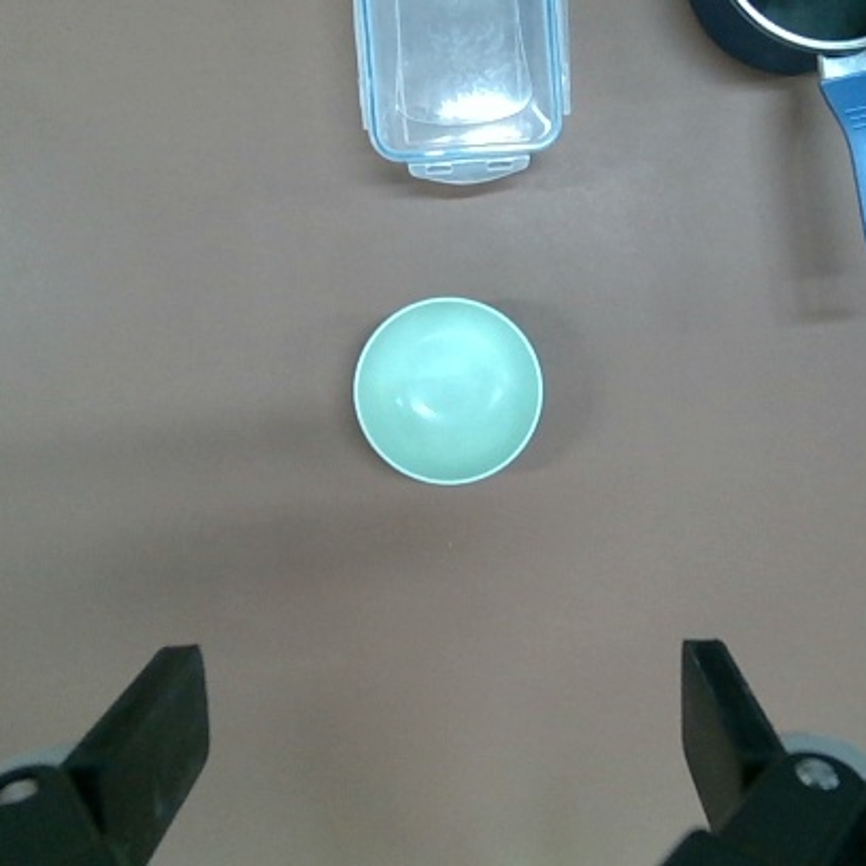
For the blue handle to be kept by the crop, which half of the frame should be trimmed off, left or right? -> left
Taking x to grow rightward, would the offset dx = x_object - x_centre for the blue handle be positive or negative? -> positive
